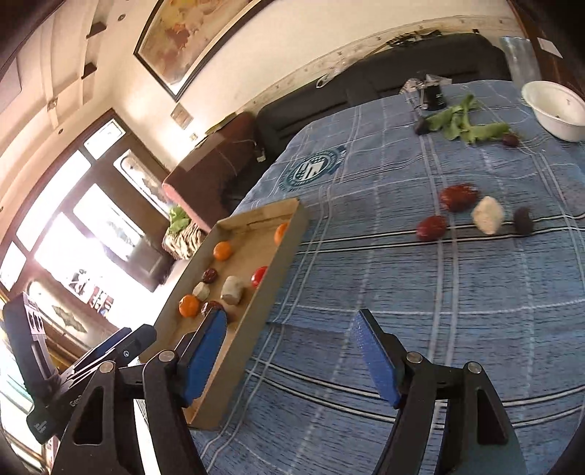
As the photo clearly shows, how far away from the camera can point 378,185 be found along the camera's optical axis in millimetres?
247

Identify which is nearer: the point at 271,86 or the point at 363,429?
the point at 363,429

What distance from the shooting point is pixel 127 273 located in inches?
102.38

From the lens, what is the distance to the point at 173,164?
2.951 meters

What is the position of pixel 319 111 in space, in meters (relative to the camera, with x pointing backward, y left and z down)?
(-1.227, -0.194, -0.899)

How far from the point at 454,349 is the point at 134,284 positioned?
3599 millimetres

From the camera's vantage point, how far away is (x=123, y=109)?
218.6 centimetres

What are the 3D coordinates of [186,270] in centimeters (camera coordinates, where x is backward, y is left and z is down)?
(-37.0, 18.2, 3.3)

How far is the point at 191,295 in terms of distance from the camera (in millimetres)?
319

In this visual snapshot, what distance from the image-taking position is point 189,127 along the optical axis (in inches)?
86.18

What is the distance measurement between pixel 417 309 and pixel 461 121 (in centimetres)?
32.9

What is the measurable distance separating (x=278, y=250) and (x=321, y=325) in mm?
95

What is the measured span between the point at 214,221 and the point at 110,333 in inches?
94.59

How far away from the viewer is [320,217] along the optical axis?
307 mm

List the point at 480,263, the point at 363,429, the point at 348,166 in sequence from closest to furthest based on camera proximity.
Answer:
the point at 363,429
the point at 480,263
the point at 348,166

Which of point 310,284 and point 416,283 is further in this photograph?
point 310,284

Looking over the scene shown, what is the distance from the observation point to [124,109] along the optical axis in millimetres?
2186

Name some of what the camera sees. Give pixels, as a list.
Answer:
- dark round fruit (523, 220)
- white bowl (559, 121)
